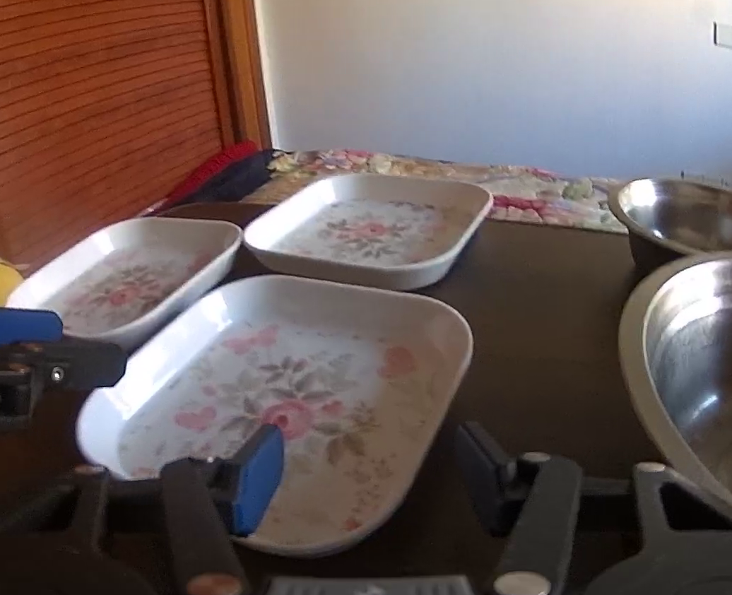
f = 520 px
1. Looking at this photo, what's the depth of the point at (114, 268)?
Roughly 14.5 inches.
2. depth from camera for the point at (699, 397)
I'd say 7.4 inches.
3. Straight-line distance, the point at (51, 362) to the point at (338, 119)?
About 86.3 inches.
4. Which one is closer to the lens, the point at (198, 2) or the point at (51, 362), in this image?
Going with the point at (51, 362).
